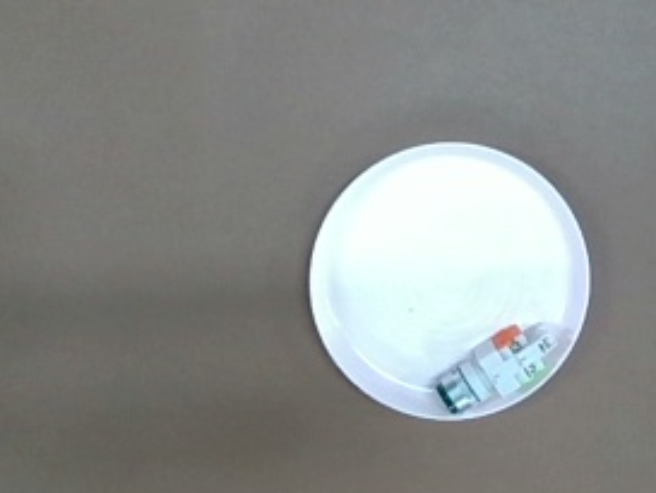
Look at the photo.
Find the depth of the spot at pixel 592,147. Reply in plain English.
The range from the camera to the spot at pixel 592,147 is 61.2 cm.
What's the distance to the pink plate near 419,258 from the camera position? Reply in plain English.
The pink plate near 419,258 is at a depth of 62.2 cm.
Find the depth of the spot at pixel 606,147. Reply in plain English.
The range from the camera to the spot at pixel 606,147 is 61.1 cm.
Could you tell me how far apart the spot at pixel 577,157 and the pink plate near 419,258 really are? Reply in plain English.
Between the spot at pixel 577,157 and the pink plate near 419,258, the distance is 12.5 cm.
